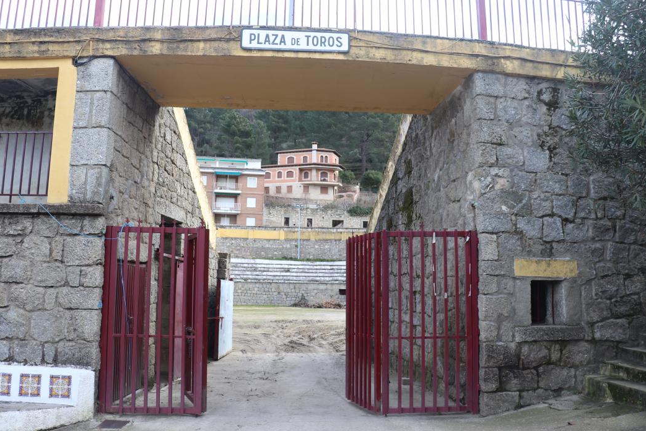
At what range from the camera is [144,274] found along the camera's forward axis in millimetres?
6313

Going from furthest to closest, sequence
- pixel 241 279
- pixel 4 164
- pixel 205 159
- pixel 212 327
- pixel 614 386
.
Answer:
1. pixel 205 159
2. pixel 241 279
3. pixel 212 327
4. pixel 4 164
5. pixel 614 386

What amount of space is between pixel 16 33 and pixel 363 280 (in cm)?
460

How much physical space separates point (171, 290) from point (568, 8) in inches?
220

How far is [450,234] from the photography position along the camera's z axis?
5579 mm

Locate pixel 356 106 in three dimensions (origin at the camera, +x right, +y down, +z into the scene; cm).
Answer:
(44, -145, 702)

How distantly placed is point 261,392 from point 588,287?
416cm

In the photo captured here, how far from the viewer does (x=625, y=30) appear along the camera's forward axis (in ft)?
15.3

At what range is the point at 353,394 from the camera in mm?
6312

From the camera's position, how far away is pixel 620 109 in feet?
15.7

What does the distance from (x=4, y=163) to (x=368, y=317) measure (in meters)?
4.72

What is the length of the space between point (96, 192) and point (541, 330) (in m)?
4.74

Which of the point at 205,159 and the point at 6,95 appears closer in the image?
the point at 6,95

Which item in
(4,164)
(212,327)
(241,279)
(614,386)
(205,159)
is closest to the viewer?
(614,386)

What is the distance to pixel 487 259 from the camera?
547 cm

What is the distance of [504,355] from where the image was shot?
17.6 feet

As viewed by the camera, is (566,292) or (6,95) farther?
(6,95)

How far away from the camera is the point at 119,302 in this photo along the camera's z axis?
17.8 feet

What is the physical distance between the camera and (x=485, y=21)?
235 inches

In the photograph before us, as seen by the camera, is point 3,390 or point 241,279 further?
point 241,279

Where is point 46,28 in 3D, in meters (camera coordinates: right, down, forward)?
(-2.91, -1.97, 5.58)

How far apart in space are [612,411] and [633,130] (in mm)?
2542

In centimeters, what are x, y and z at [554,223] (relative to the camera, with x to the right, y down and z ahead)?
(249, 9, 567)
